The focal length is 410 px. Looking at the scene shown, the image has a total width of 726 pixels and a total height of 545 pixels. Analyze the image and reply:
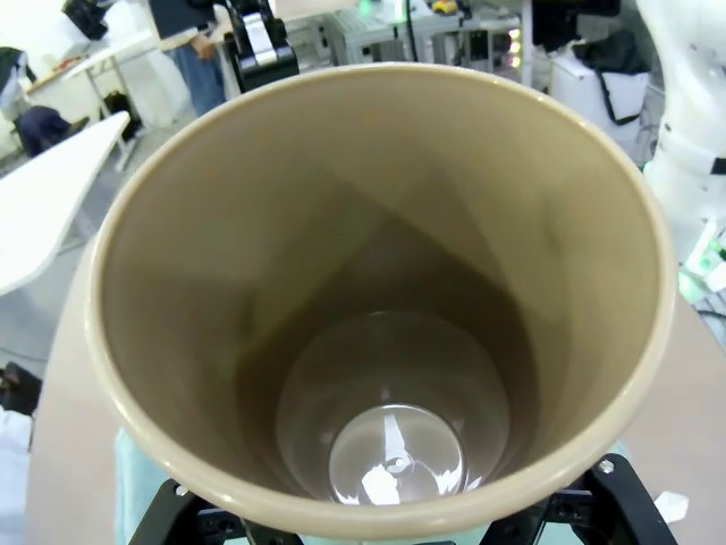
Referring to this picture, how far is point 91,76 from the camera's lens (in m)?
2.592

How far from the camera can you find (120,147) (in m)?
2.936

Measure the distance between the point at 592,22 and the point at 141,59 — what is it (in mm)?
3416

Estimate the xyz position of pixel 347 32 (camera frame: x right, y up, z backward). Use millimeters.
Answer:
(-65, 1038, -1526)

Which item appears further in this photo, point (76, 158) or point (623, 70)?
point (623, 70)

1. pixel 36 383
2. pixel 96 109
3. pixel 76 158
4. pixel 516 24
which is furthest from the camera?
pixel 96 109

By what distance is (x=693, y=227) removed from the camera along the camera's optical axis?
16.15 inches

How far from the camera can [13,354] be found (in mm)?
1563

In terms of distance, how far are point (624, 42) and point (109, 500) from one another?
7.356 ft

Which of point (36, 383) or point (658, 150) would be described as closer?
point (658, 150)

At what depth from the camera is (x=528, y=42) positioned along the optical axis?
1.705m

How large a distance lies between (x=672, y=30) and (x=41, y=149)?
369.2 centimetres

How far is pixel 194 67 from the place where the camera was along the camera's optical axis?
5.997 feet

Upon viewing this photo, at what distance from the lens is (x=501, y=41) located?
2331mm

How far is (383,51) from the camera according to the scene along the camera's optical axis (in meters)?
1.746

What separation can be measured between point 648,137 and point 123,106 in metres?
4.082

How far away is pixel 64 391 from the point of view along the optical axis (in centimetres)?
30.4

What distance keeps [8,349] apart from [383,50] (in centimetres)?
247.3

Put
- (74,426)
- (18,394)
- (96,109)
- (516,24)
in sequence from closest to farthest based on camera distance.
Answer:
(74,426), (18,394), (516,24), (96,109)

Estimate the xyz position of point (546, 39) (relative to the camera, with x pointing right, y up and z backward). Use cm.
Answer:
(105.3, 137.8, -192.9)

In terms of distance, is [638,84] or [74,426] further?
[638,84]

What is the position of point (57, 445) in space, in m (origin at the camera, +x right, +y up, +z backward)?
(-0.265, -0.144, -0.266)

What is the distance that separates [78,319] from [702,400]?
1.871 feet
